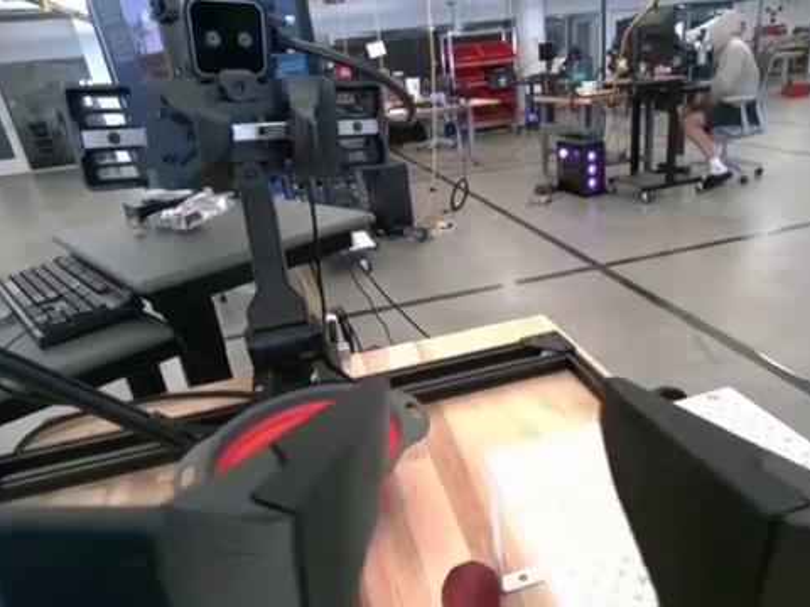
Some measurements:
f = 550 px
How much reach is still needed along the approach axis to get level with the red ball at <471, 582>? Use mm.
221 mm
Report the red ball at <471, 582>'s offset above or below the gripper's aim line in the gripper's frame. Use mm.
down 293 mm
